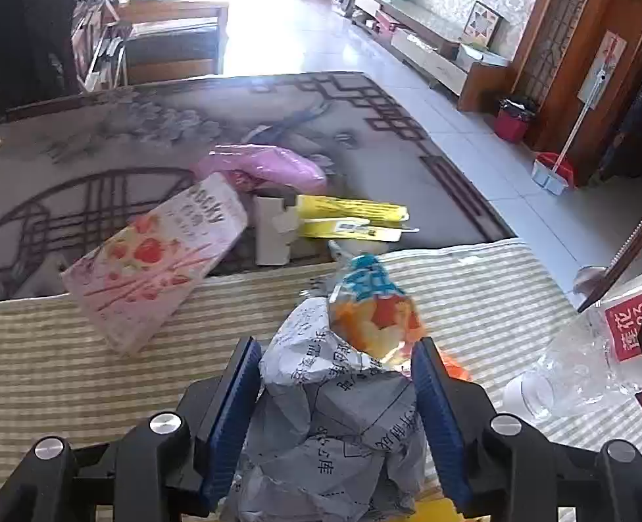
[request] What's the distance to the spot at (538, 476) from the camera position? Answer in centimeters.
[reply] That's 5.8cm.
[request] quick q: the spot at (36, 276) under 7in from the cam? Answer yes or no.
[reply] no
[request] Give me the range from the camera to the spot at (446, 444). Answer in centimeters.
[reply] About 7.7cm.
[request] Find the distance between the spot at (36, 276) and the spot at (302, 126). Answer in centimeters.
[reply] Estimated: 39.1cm.
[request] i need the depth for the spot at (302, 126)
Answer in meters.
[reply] It's roughly 0.544m from the lens.
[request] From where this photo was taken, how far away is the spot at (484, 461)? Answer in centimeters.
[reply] Looks like 6.8cm.
